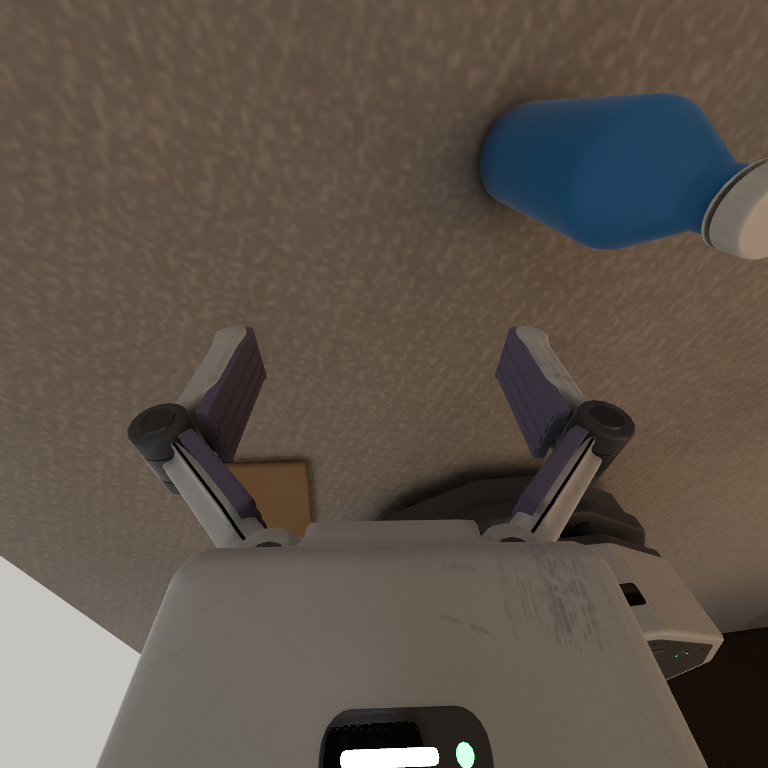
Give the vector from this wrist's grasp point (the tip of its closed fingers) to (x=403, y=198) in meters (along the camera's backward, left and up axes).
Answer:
(-0.164, -0.018, 0.152)

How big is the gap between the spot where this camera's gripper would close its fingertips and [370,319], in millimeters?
241

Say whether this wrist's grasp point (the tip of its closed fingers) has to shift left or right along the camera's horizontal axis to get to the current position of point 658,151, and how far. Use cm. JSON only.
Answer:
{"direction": "right", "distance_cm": 12.1}

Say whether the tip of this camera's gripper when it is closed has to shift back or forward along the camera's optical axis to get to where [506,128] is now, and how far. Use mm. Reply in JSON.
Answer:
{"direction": "forward", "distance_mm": 113}

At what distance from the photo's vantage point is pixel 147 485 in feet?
1.624

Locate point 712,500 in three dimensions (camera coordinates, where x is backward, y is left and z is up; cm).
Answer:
(-74.3, -72.5, -25.7)

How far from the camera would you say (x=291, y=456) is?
493 mm

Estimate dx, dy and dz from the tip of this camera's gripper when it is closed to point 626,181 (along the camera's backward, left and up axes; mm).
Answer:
(-20, -113, 81)

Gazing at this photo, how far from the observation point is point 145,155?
260 millimetres

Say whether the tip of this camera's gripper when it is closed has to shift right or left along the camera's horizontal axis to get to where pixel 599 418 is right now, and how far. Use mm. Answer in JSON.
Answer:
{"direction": "right", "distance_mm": 60}

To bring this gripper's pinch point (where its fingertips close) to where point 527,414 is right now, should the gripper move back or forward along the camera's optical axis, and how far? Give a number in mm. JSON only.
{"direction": "back", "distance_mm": 21}

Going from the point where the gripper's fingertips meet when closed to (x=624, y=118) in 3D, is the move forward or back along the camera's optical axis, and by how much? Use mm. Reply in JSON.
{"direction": "forward", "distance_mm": 22}

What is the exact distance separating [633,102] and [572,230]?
0.187 ft

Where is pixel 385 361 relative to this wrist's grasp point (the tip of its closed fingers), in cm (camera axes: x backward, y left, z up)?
(-27.1, -0.3, 1.4)

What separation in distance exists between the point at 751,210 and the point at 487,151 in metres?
0.204

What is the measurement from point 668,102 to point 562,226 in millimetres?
62

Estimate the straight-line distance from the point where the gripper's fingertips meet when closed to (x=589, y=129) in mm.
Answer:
159

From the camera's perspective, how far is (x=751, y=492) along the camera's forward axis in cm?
74.1

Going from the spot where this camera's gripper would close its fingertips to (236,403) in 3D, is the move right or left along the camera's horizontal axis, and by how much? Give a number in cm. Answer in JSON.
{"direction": "left", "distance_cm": 4.8}

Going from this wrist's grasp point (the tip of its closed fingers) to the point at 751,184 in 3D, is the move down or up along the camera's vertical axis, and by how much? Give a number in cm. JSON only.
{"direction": "up", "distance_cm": 5.6}
